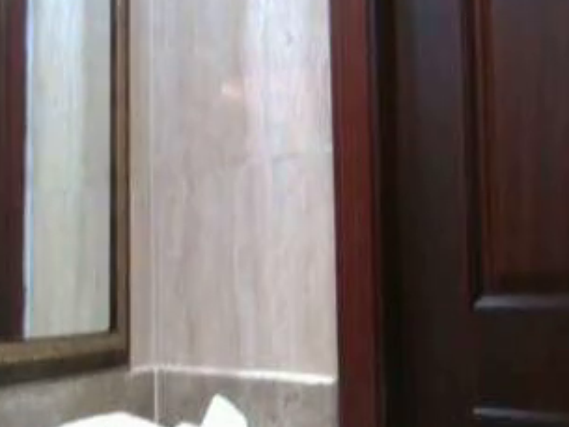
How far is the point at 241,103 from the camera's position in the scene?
1131 millimetres

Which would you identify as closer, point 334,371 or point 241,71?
point 334,371

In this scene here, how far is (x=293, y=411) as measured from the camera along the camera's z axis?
1.014 m

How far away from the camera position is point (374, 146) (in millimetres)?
1013

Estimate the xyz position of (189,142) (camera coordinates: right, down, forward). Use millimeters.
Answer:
(-188, -102, 1170)

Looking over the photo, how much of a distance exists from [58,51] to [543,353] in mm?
1058

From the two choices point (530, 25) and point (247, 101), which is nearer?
point (530, 25)

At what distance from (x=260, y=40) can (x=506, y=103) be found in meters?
0.426

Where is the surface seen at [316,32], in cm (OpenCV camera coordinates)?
(5.0, -23.5, 108.2)

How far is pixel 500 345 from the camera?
1.004 meters

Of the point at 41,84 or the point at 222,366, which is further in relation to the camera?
the point at 41,84

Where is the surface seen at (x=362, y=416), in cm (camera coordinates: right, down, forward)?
(12.0, 24.1, 96.7)

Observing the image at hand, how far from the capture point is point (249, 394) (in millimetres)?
1052

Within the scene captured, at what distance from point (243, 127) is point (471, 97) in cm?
39.1

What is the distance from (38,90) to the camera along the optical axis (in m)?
1.335

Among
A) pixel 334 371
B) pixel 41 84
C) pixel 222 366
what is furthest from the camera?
pixel 41 84

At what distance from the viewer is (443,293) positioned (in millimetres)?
1049

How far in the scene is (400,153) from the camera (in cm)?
110.1

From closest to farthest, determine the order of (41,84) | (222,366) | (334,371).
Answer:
(334,371)
(222,366)
(41,84)

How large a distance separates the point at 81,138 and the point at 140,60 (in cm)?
19.1

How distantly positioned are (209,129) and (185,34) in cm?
15.9

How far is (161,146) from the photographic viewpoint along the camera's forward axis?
1197mm

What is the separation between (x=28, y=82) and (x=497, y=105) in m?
0.980
